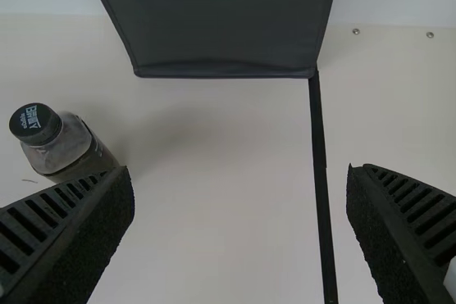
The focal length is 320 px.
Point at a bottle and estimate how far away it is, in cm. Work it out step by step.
Position in the image: (70, 150)
Endpoints: (32, 167), (84, 122)
Size in pixels = √((84 − 32)² + (167 − 122)²) = 69 px
Physical size ≈ 6.7 cm
Depth = focal length × physical size / size in pixels = 320 × 6.7 / 69 = 31.1 cm
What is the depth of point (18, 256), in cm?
7.0
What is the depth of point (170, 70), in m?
0.52
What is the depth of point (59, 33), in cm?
56.0
